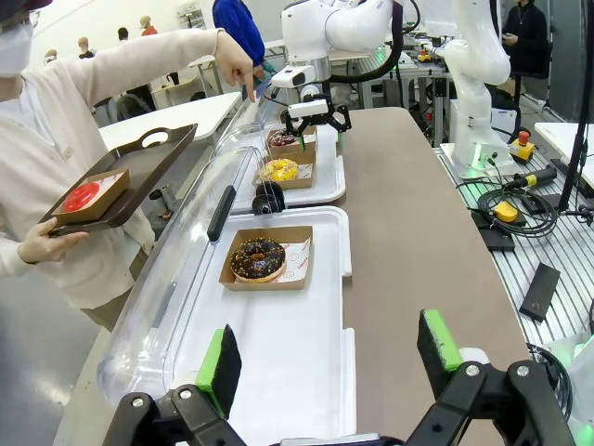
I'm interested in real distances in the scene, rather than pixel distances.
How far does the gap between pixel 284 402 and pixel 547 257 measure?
0.677 meters

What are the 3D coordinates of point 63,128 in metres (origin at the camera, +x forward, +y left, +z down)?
(0.551, 0.476, -0.202)

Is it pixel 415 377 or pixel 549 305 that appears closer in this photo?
pixel 415 377

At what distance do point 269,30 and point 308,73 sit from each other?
330.6cm

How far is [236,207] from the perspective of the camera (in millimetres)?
701

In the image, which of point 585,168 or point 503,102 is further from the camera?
point 503,102

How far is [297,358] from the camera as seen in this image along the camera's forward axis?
1.405 ft

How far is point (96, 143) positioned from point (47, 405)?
1.550m

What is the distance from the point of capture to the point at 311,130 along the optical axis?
37.69 inches

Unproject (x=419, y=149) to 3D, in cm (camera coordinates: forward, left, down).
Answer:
(82.0, -32.1, -20.5)

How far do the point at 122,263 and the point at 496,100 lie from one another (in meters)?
2.441

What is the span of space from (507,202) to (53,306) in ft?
8.321

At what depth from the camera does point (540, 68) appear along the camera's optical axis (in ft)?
6.310

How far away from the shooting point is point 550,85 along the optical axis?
271.9cm

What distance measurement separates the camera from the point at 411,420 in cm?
33.6

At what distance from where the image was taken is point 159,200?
5.488 ft

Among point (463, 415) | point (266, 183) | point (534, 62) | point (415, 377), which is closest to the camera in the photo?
point (463, 415)

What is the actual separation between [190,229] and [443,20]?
256.0 centimetres

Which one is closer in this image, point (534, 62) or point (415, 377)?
point (415, 377)

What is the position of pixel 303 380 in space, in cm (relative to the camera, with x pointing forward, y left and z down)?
(40.0, -1.0, 19.4)

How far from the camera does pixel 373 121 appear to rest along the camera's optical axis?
1.001 meters

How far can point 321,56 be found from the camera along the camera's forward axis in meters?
0.624

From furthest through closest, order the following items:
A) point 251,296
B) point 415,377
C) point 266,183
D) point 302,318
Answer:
1. point 266,183
2. point 251,296
3. point 302,318
4. point 415,377
